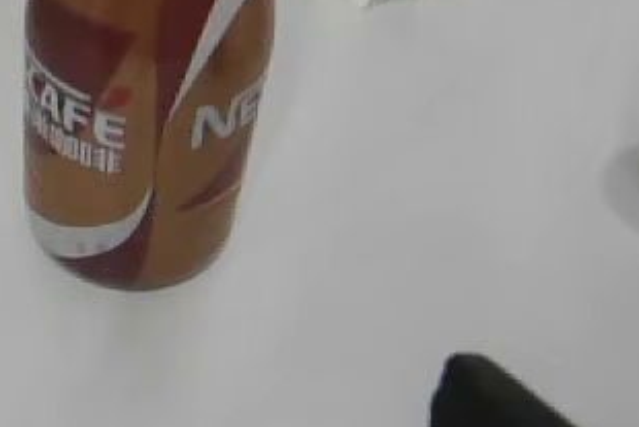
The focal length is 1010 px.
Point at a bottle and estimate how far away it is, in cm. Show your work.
Position in the image: (149, 27)
Edges: (28, 30), (273, 32)
Apparent span = √((273 − 28)² + (32 − 30)²) = 245 px
Physical span ≈ 5.2 cm
Distance = focal length × physical span / apparent span = 1010 × 5.2 / 245 = 21.4 cm
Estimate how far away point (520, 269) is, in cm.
27.3
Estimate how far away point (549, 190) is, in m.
0.295
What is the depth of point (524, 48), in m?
0.347
